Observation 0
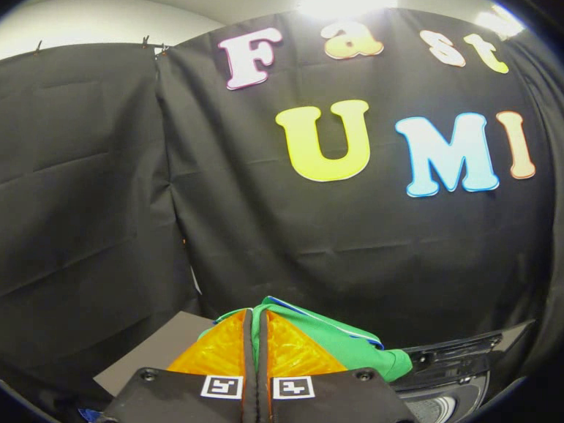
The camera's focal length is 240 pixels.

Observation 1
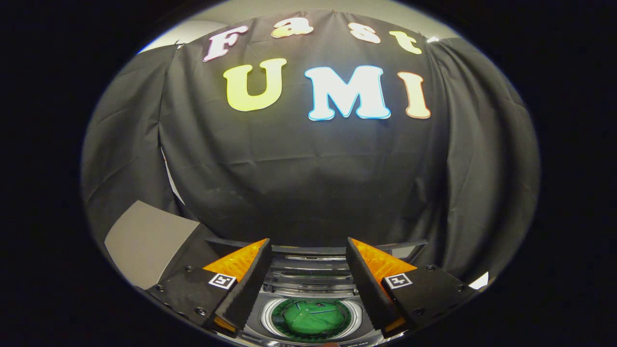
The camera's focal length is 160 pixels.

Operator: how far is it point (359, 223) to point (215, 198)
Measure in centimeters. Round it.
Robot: Approx. 85 centimeters
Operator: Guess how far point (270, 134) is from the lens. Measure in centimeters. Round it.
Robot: Approx. 68 centimeters
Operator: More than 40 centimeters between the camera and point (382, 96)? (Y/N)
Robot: Y
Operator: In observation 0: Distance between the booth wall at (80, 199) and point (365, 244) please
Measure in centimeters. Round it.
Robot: Approx. 100 centimeters
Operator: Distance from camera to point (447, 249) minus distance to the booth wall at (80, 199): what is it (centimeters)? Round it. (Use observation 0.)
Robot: Approx. 14 centimeters
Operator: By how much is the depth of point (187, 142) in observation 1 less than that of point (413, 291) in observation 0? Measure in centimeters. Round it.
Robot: 16 centimeters
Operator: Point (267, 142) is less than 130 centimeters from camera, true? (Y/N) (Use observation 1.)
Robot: Y
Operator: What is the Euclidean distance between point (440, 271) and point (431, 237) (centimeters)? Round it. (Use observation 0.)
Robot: Approx. 17 centimeters
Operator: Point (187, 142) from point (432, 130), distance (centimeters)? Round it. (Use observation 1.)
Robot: Approx. 132 centimeters
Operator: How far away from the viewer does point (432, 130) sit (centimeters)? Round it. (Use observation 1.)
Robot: Approx. 63 centimeters
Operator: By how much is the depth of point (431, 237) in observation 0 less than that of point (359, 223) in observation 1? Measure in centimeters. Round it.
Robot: 14 centimeters
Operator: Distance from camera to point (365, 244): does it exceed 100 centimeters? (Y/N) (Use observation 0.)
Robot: N
